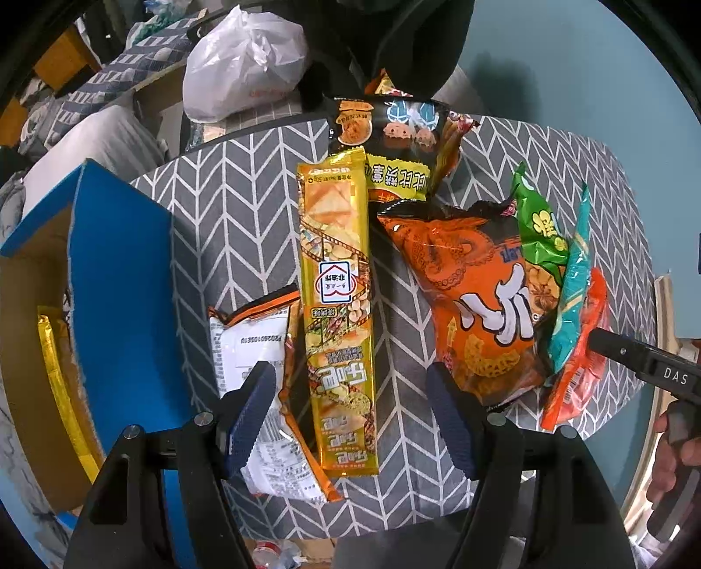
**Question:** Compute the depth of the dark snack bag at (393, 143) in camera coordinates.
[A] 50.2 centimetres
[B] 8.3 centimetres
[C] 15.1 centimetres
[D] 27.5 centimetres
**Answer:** [C]

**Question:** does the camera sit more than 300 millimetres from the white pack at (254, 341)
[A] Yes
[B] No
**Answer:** [B]

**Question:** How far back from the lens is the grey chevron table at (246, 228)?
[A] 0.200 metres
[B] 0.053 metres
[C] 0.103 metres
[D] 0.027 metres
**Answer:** [A]

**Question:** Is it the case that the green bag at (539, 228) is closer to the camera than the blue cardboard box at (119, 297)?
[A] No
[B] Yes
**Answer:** [A]

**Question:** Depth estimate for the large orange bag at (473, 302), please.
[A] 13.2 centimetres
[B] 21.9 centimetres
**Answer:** [A]

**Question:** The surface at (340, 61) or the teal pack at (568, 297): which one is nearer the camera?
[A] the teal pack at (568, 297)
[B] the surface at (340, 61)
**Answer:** [A]

